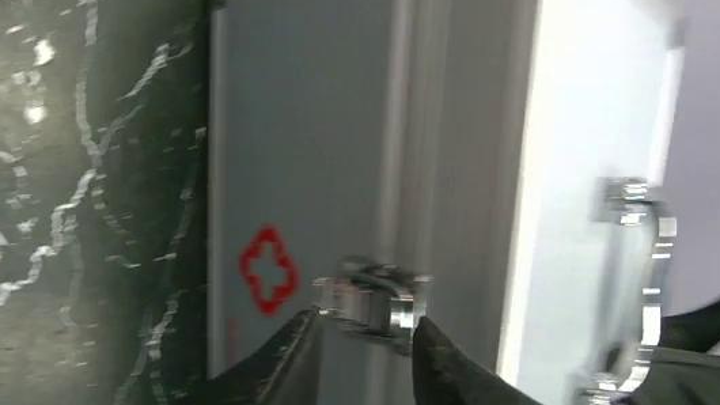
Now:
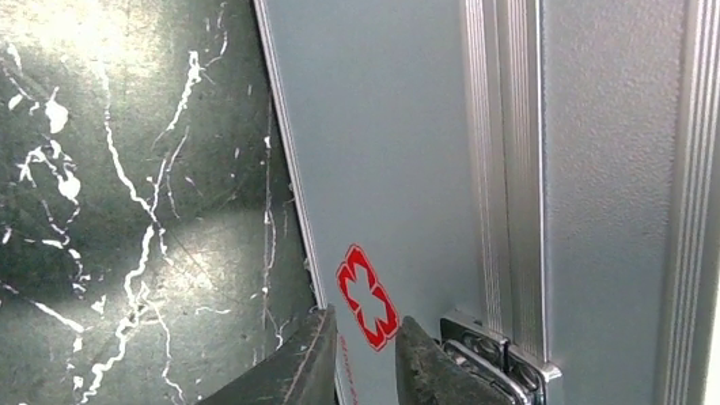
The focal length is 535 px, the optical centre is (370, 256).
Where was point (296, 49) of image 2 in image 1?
[247, 62]
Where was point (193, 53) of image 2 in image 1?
[161, 46]
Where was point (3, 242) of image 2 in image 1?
out of view
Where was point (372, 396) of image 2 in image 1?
hidden
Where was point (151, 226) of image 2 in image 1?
[94, 168]
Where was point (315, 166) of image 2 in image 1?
[241, 153]
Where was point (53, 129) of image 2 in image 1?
[36, 63]
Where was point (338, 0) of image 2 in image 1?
[298, 28]
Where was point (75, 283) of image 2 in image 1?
[9, 199]
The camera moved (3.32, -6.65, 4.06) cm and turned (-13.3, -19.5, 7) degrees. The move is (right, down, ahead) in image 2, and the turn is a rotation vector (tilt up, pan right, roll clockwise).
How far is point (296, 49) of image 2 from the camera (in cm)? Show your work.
Same point in image 1: (247, 62)
Lens distortion: small
Without the rotation = (247, 62) rotated by (13.3, 19.5, -7) degrees = (395, -79)
Shift in y = -79 − 49 = -128 px
Pixels from centre = -79 − 256 = -335 px
Depth = (focal length × move down − pixels from centre × move ahead) ÷ shift = (535 × (-6.65) − (-335) × 4.06) ÷ (-128) = (-3557.75 − (-1360.1)) ÷ (-128) = -2197.65 ÷ (-128) = 17.2 cm
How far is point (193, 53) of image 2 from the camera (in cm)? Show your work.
Same point in image 1: (161, 46)
Lens distortion: small
Without the rotation = (161, 46) rotated by (13.3, 19.5, -7) degrees = (309, -71)
Shift in y = -71 − 53 = -124 px
Pixels from centre = -71 − 256 = -327 px
Depth = (focal length × move down − pixels from centre × move ahead) ÷ shift = (535 × (-6.65) − (-327) × 4.06) ÷ (-124) = (-3557.75 − (-1327.62)) ÷ (-124) = -2230.13 ÷ (-124) = 18.0 cm
